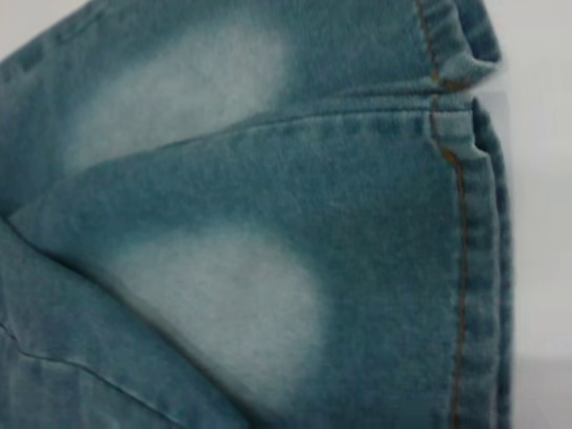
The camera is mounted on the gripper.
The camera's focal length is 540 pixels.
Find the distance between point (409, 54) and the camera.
It's 0.251 meters away.
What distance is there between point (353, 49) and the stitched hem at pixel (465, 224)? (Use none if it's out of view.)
They're about 0.106 meters apart.
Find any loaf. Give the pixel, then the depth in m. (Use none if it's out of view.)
none
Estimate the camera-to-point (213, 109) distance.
It's about 0.307 meters away.
